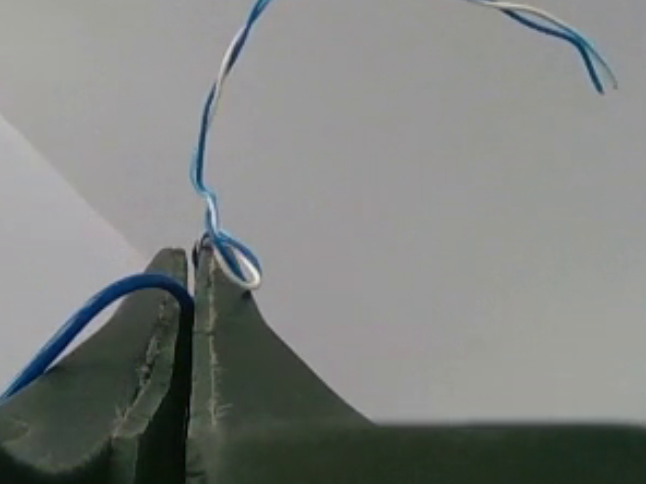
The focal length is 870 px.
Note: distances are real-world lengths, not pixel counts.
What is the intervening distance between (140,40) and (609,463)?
32.89 inches

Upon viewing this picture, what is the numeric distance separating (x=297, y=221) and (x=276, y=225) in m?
0.029

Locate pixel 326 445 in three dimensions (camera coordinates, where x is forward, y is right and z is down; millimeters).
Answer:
(35, 0, 8)

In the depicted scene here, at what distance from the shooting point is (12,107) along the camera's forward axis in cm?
96.9

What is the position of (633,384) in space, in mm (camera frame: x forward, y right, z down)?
(890, 299, 136)

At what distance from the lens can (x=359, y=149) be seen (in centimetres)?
81.4

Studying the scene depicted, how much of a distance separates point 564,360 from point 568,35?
0.373m

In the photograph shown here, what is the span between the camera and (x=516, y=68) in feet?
2.286

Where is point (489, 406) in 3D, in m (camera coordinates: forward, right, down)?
(0.998, 0.181, 0.179)

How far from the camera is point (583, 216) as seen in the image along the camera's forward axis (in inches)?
30.46

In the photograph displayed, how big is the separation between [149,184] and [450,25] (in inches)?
16.45

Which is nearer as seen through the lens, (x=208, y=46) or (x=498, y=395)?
(x=208, y=46)

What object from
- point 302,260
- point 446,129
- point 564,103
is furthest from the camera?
point 302,260

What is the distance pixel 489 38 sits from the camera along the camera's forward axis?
0.686 m

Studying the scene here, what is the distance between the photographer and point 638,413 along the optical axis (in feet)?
3.004

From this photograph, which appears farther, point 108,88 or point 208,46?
point 108,88

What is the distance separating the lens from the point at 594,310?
0.844 metres

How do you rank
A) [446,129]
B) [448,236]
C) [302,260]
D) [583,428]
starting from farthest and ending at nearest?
[302,260] > [448,236] > [446,129] > [583,428]

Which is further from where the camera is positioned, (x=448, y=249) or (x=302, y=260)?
(x=302, y=260)

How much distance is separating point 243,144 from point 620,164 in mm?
351

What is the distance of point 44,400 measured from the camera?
0.083 meters

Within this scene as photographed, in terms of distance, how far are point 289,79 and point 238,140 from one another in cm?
10.4

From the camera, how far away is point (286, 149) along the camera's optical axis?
847 mm
